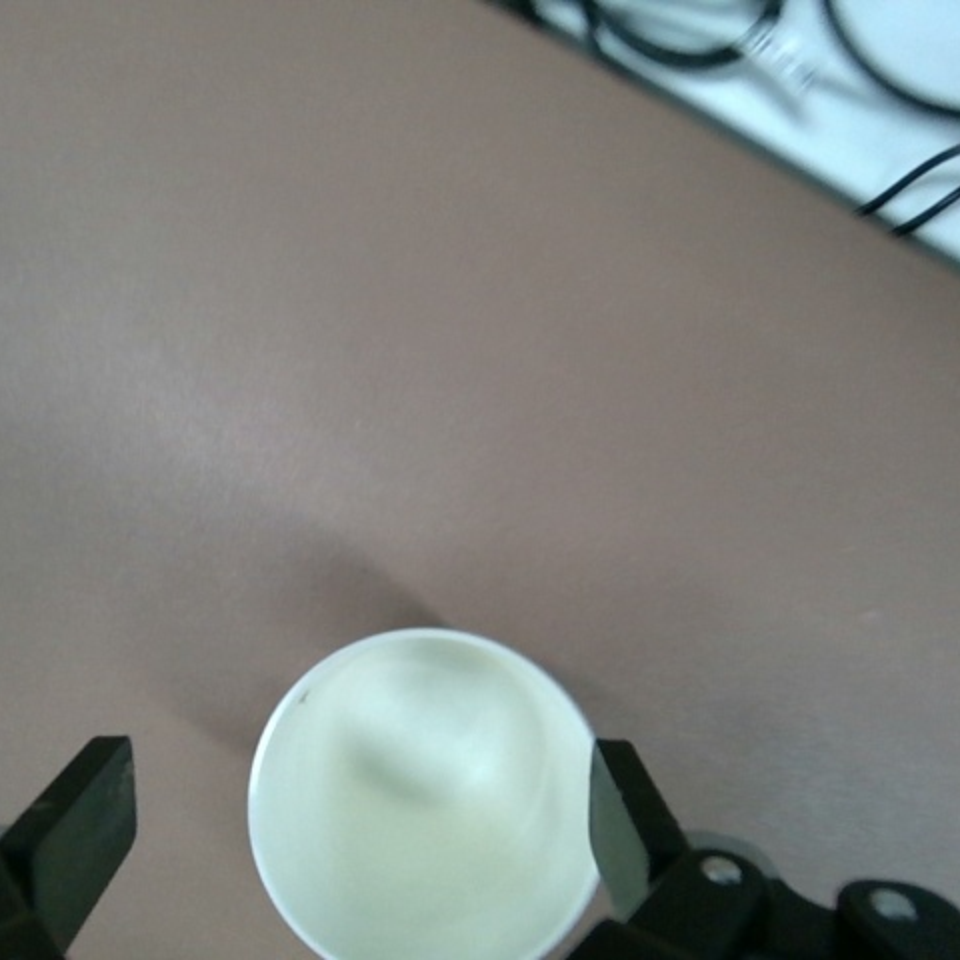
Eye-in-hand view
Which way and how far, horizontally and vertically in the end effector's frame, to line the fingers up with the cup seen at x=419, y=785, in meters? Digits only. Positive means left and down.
[-0.013, 0.034]

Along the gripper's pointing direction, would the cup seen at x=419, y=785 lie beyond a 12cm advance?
No

